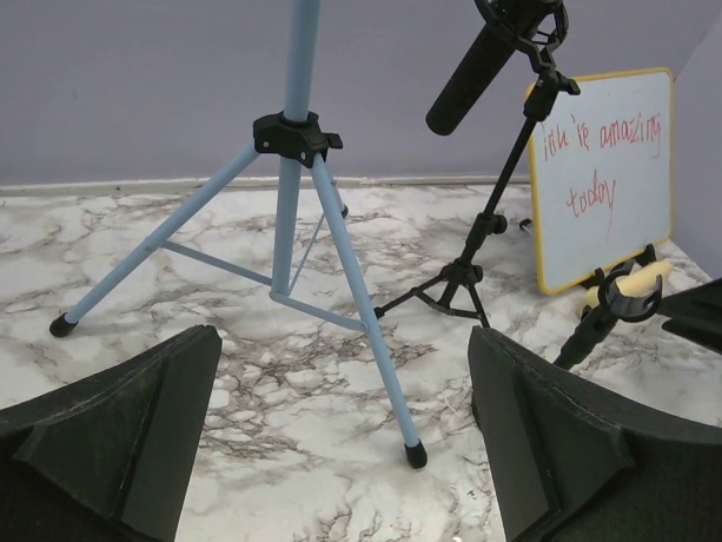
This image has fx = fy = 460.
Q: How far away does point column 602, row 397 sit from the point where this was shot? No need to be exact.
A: about 0.09 m
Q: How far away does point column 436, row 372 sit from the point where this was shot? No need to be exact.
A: about 0.53 m
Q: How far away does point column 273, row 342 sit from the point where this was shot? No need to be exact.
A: about 0.52 m
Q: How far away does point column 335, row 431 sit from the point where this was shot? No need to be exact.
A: about 0.46 m
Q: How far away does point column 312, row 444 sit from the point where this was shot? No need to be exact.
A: about 0.45 m
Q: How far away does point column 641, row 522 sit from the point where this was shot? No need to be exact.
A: about 0.06 m
